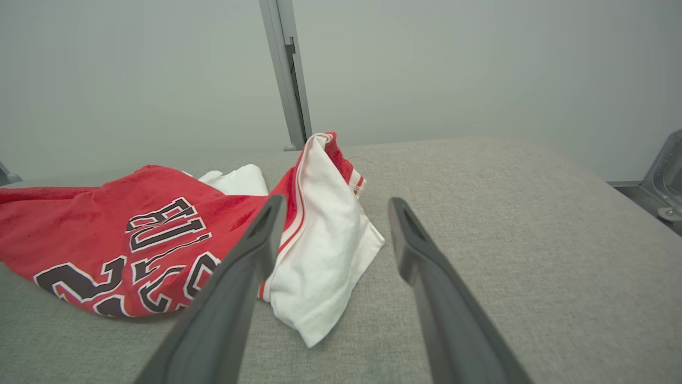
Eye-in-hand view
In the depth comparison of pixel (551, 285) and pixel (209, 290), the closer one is pixel (209, 290).
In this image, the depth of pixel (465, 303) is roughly 2.6 inches.
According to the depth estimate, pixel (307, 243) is 7.4 inches from the camera.
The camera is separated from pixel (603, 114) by 24.6 inches.
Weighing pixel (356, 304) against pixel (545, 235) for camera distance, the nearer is pixel (356, 304).
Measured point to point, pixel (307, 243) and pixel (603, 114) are 33.2 inches apart.
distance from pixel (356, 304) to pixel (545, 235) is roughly 7.1 inches
